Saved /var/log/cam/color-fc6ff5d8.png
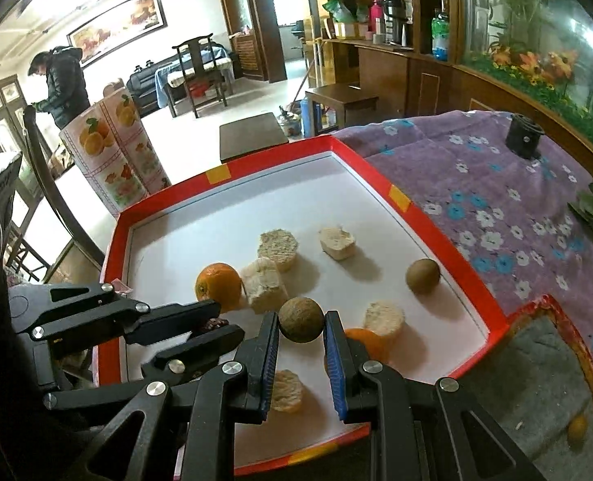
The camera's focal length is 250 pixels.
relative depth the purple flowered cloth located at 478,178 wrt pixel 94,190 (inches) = -6.2
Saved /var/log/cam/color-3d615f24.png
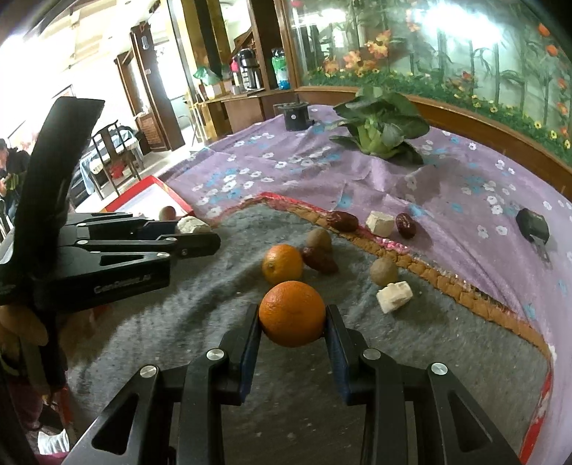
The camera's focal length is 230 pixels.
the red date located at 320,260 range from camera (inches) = 7.0
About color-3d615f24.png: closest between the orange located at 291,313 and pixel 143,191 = orange located at 291,313
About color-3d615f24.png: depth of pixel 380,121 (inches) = 11.4
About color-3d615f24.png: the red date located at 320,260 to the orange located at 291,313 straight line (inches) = 3.4
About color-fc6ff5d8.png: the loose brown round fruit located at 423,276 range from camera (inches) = 5.8
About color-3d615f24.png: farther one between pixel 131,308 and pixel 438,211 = pixel 438,211
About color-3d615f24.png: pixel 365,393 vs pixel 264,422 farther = pixel 264,422
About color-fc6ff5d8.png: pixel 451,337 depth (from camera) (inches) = 5.3
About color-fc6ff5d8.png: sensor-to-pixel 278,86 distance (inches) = 113.3
